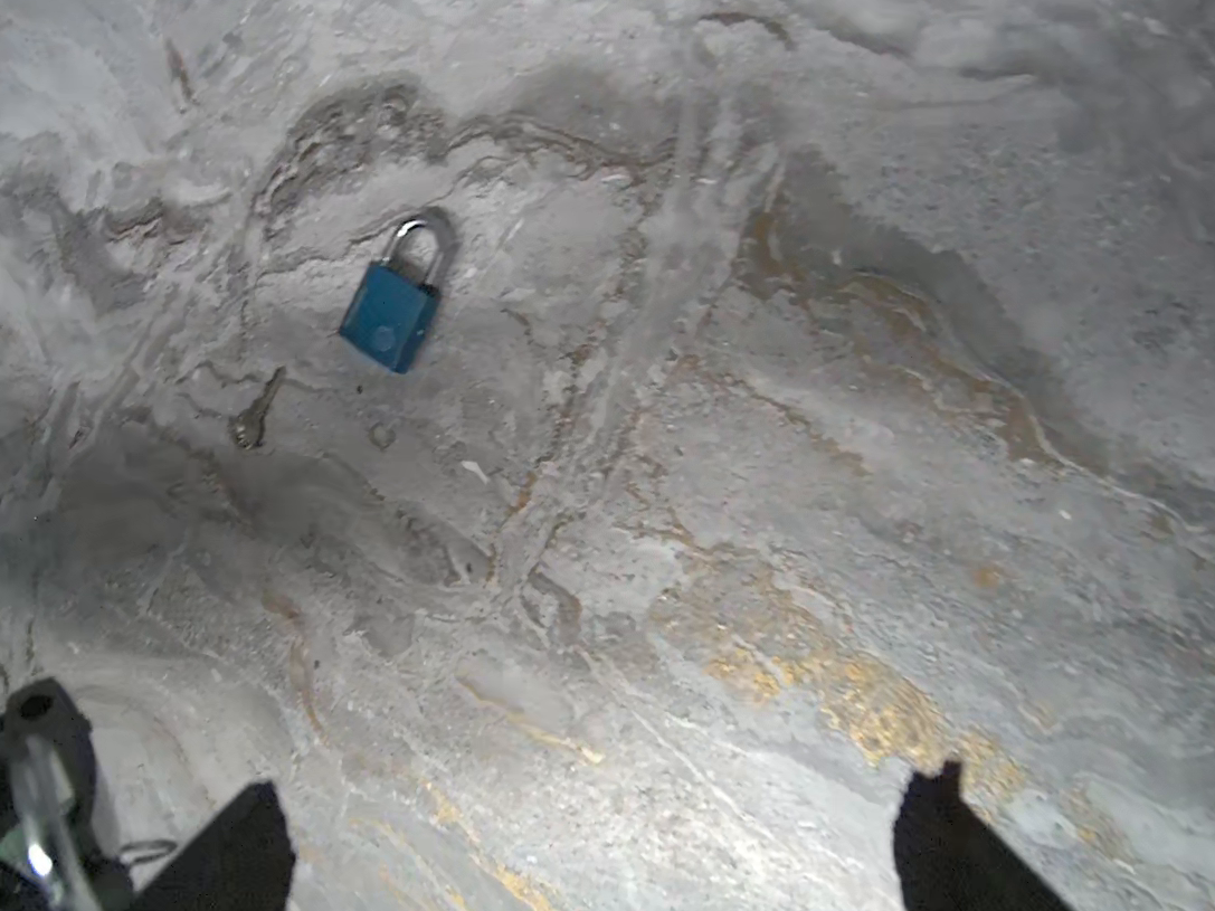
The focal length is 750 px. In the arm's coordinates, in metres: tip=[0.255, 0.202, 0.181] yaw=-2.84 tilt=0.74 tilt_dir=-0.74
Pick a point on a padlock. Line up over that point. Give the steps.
Padlock: at (396, 297)
Spot straight below the gripper: (805, 637)
Gap right in the image ≈ -0.160 m
Gap up in the image ≈ 0.125 m
Image right, in the arm's axes = (cos(yaw), sin(yaw)) = (cos(-2.84), sin(-2.84)) = (-0.955, -0.297)
Image up, in the arm's axes = (-sin(yaw), cos(yaw)) = (0.297, -0.955)
Move = gap right × image right + gap up × image up = -0.160 × (-0.955, -0.297) + 0.125 × (0.297, -0.955) = (0.190, -0.072) m
Goal = tip + move = (0.255, 0.202) + (0.190, -0.072) = (0.445, 0.130) m
Distance to move = √(0.190² + (-0.072)²) = 0.203 m
Already lined up (within 0.02 m)? 0.203 ≥ 0.02, so no
